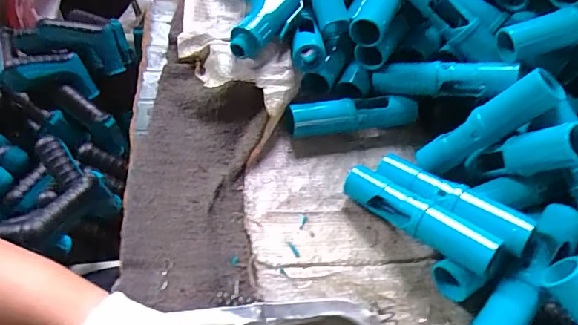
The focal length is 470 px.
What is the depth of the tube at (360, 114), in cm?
43.1
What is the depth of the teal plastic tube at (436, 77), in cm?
41.6
